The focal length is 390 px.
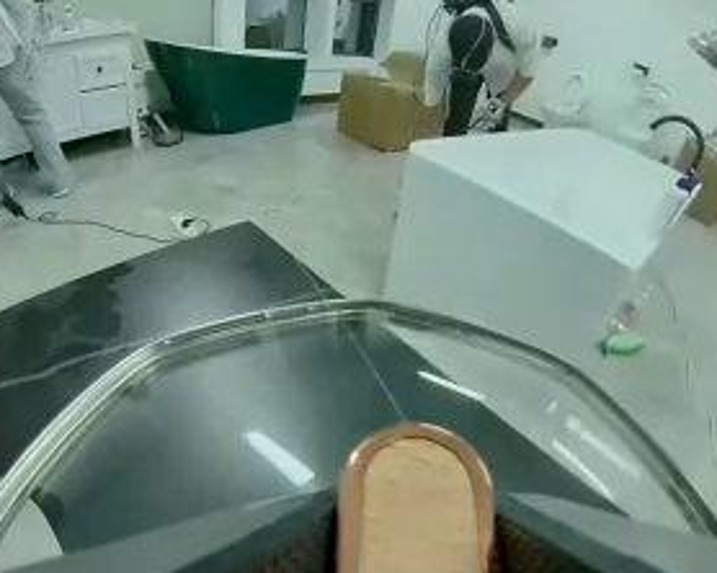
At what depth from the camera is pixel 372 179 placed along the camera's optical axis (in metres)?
2.290

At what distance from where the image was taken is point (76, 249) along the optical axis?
1488 millimetres

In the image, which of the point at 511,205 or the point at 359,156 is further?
the point at 359,156

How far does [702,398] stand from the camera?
1.145m

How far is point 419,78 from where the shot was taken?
258.6 cm

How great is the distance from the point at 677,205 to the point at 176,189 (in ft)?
6.978

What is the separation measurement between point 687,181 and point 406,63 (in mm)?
2412

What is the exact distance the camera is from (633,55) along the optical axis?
10.192ft

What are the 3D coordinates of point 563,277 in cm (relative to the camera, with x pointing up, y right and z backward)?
(2.5, 49.3, -85.9)

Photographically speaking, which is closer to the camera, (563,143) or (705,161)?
(563,143)

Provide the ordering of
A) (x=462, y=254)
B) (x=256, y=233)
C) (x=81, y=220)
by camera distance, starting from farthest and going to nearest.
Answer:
(x=81, y=220), (x=462, y=254), (x=256, y=233)

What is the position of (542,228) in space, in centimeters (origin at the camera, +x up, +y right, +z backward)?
(14.3, 43.7, -85.8)

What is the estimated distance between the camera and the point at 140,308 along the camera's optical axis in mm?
231

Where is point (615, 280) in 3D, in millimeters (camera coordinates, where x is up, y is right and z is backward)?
(18, 569, -754)

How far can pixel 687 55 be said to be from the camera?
8.853 ft

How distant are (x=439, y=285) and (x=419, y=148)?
1.395 ft

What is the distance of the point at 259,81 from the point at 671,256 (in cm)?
310.6

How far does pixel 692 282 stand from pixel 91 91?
3.794 meters

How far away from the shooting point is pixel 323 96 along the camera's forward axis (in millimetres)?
3746

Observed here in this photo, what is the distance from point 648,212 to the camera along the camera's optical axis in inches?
39.41

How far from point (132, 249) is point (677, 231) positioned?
352.2 centimetres

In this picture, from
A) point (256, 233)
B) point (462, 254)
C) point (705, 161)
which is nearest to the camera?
point (256, 233)

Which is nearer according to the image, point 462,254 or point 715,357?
point 462,254
